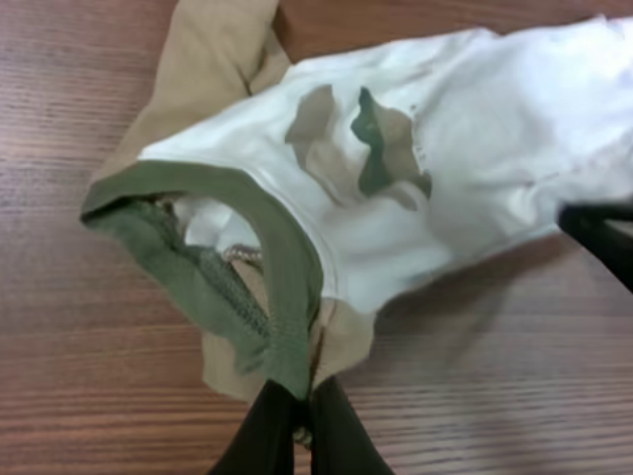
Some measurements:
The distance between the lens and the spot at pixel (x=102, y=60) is 21 centimeters.
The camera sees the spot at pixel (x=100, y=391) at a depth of 23 centimeters.
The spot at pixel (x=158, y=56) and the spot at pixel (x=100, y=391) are 18 centimeters apart.
